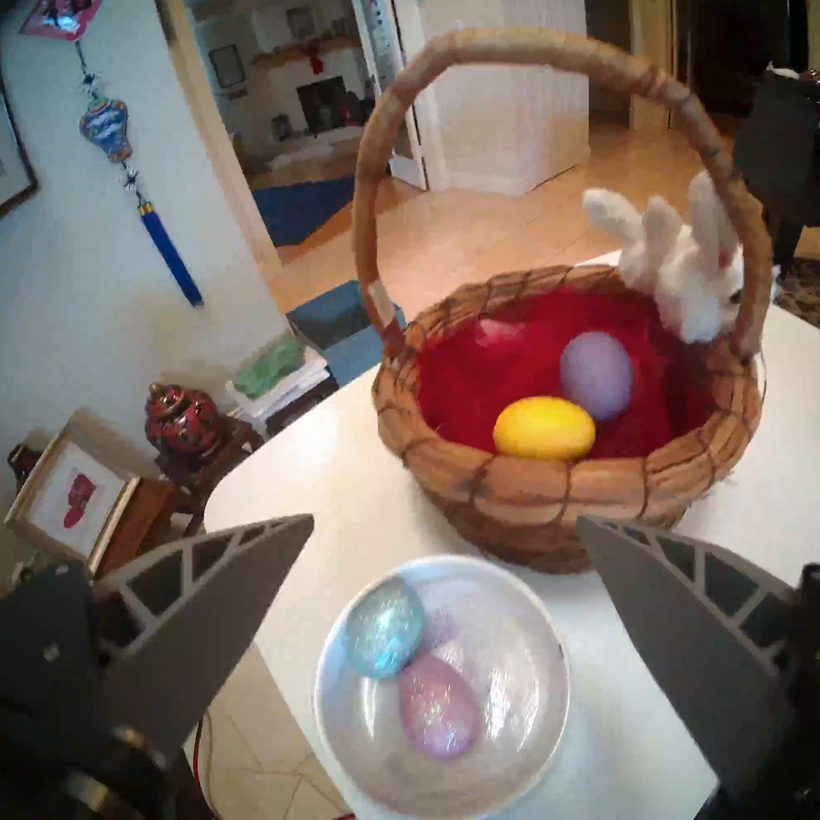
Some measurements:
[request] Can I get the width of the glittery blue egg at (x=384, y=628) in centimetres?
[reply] 5.2 cm
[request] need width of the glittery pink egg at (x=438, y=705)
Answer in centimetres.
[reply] 5.1 cm
